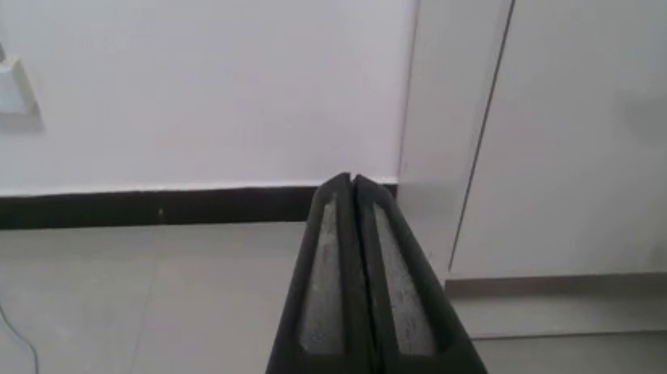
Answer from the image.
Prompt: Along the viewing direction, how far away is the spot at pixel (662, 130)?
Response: roughly 59.7 cm

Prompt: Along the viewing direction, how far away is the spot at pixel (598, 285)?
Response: roughly 88.1 cm

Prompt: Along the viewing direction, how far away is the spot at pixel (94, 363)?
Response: roughly 74.2 cm

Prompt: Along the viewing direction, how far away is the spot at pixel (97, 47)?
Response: roughly 75.4 cm

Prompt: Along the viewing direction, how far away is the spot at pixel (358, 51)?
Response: roughly 80.5 cm

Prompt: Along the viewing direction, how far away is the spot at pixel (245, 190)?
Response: roughly 91.7 cm

